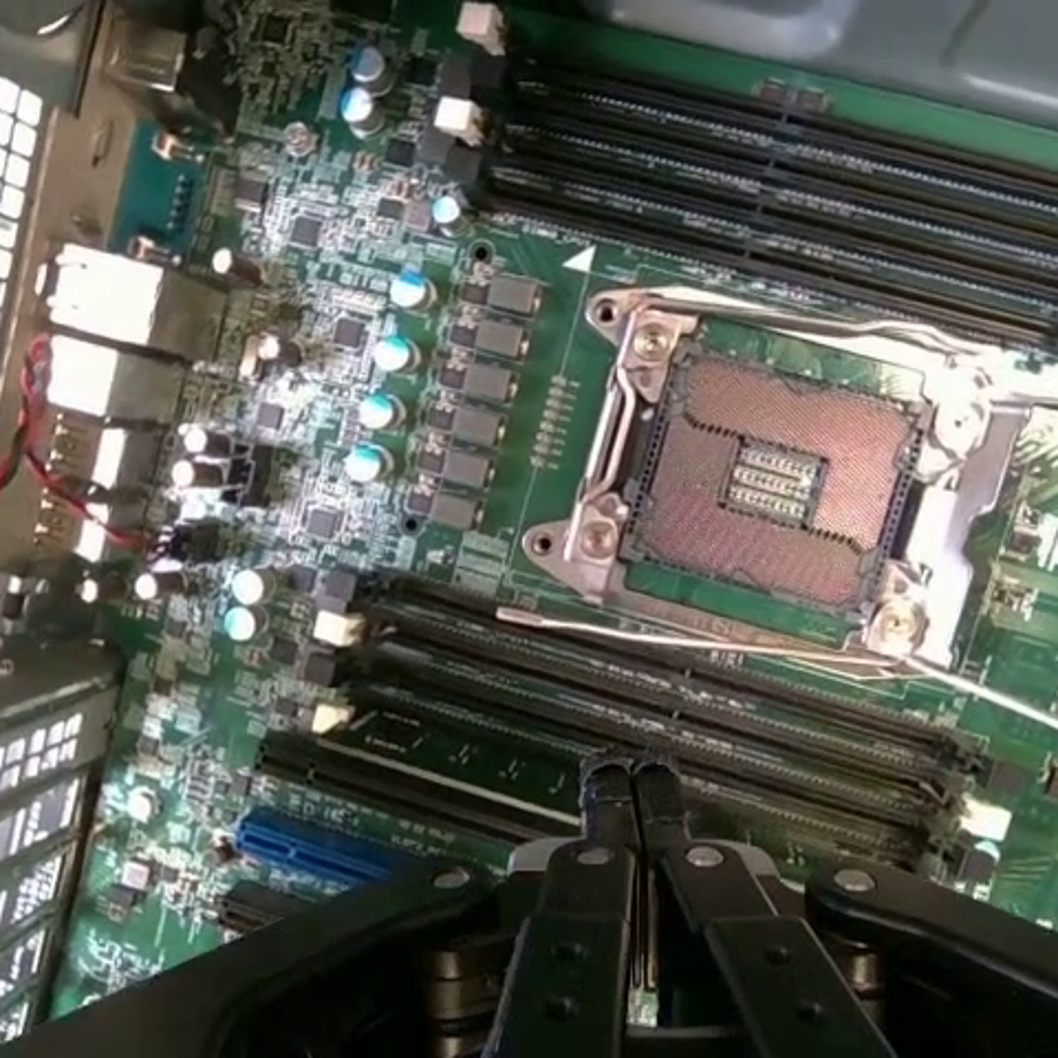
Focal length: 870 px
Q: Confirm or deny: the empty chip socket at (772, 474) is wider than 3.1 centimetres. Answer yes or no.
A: Yes.
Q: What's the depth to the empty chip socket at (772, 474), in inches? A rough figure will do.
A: About 8 inches.
